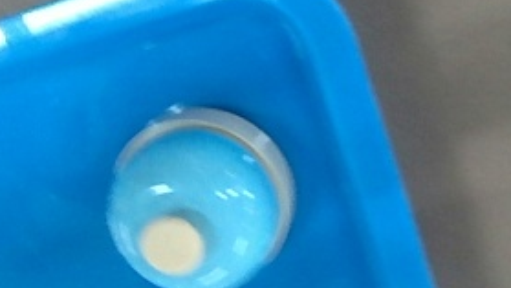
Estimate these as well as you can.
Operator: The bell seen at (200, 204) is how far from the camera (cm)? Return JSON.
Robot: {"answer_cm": 22.5}
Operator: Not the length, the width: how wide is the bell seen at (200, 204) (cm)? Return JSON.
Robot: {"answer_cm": 6.2}
